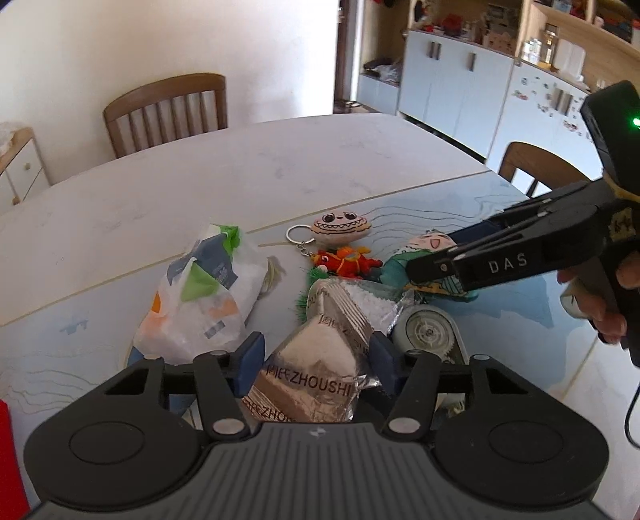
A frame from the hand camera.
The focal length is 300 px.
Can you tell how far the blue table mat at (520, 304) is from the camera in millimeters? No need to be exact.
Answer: About 238 mm.
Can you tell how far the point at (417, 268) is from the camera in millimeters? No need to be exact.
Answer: About 202 mm.
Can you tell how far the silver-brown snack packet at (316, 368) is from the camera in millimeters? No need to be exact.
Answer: About 148 mm.
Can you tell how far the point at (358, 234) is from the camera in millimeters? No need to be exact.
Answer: About 253 mm.
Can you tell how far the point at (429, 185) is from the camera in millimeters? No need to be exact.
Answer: About 375 mm.
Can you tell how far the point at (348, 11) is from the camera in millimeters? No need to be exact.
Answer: About 2123 mm.
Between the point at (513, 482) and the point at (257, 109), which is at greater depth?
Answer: The point at (257, 109).
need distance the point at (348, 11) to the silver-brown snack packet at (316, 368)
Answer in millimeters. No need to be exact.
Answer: About 3220 mm.
